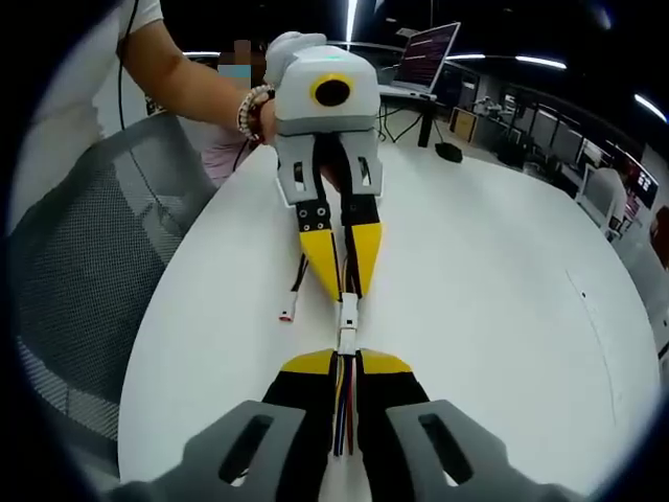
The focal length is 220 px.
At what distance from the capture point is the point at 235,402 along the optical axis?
4.73 inches

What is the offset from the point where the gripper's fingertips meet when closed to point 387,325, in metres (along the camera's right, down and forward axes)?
(0.026, 0.003, 0.046)

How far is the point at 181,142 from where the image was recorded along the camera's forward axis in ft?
0.82

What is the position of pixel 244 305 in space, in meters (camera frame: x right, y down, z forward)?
(-0.086, 0.045, 0.179)

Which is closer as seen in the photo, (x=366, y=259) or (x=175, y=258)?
(x=366, y=259)

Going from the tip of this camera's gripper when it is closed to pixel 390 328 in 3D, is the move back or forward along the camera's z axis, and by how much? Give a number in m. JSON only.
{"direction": "forward", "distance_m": 0.044}

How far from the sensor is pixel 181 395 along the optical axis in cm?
11.2

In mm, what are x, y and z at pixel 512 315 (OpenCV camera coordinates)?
(182, 64, 178)

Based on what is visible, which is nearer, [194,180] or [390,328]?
[390,328]

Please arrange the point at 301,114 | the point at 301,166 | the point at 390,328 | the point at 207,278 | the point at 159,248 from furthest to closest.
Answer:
1. the point at 159,248
2. the point at 207,278
3. the point at 390,328
4. the point at 301,166
5. the point at 301,114

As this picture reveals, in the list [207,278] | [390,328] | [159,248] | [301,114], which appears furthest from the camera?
[159,248]

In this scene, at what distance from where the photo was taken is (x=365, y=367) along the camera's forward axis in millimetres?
91

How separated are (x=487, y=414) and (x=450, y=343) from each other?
7.6 centimetres

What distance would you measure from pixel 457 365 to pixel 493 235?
21.7 centimetres

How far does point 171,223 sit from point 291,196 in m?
0.27

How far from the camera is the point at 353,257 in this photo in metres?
0.15

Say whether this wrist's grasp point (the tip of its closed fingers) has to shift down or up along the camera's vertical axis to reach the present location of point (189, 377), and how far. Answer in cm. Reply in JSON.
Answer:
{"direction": "down", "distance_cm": 4.2}

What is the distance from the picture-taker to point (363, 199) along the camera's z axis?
0.15 m

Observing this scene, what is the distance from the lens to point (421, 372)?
0.14 meters

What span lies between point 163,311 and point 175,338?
3.8cm

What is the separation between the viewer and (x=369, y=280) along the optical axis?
0.15m

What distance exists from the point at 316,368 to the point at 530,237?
0.40 m

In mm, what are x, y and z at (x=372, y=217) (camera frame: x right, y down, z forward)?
(22, -27, 153)

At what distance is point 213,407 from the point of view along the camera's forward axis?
11.3cm

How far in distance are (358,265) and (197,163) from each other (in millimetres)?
334

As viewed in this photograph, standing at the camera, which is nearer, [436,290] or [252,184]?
[436,290]

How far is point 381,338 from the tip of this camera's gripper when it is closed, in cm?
4.4
